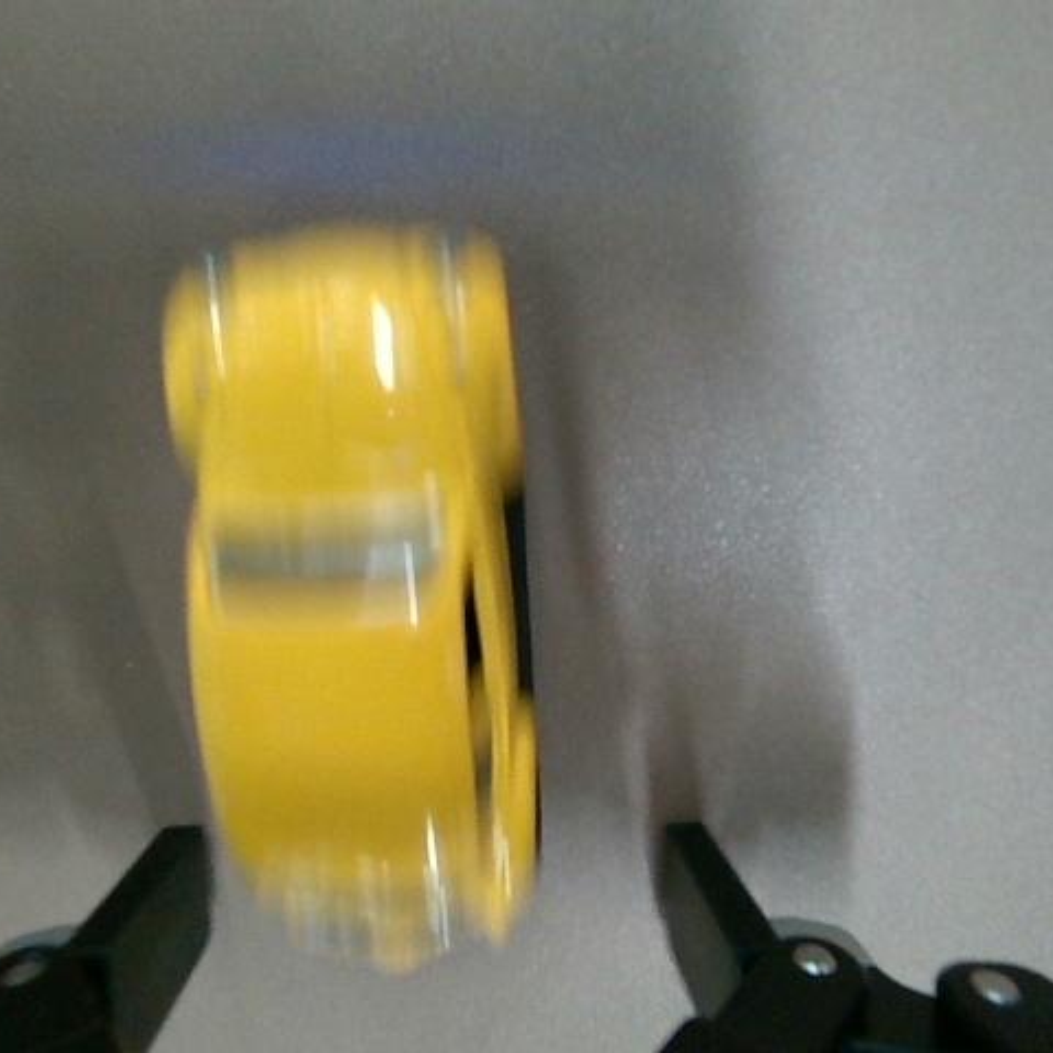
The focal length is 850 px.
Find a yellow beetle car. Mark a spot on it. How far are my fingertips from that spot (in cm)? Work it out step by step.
Where the fingertips would meet: at (440, 839), depth ≈ 16.4 cm
Yellow beetle car: at (356, 593), depth ≈ 10.2 cm
Forward = object depth - fingertip depth = 10.2 - 16.4 = -6.2 cm
Right of the fingertips ≈ -0.6 cm
Down from the fingertips ≈ -5.2 cm
Straight-line distance = √(forward² + right² + down²) = √((-6.2)² + (-0.6)² + (-5.2)²) = 8.1 cm
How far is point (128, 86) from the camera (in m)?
0.12
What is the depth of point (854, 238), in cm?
11.8
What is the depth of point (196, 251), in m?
0.13
